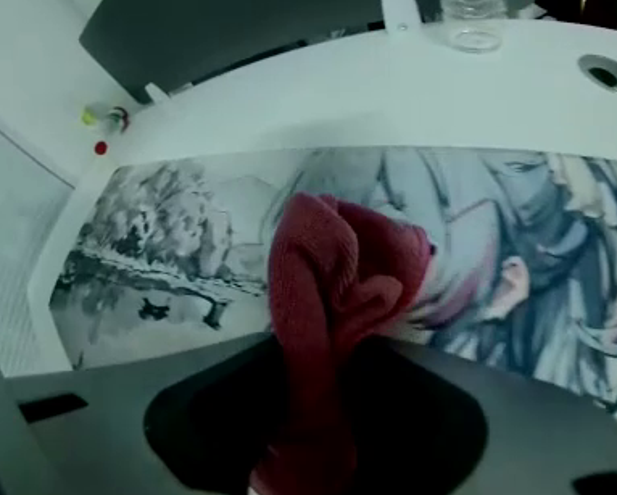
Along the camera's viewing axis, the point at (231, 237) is 0.188 meters out.
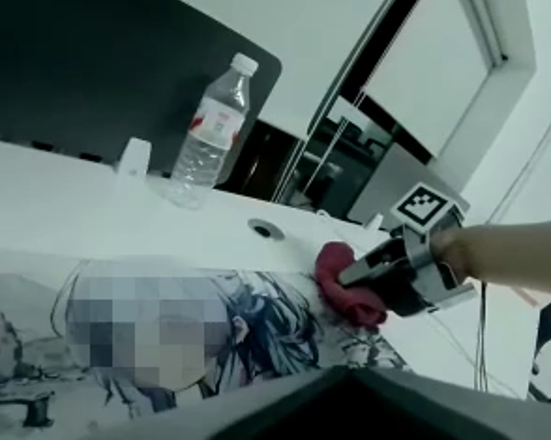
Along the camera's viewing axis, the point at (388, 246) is 0.350 meters out.
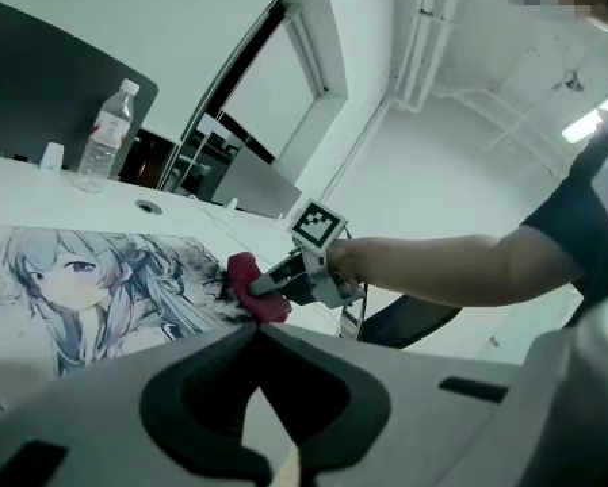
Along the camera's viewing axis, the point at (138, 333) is 0.156 meters out.
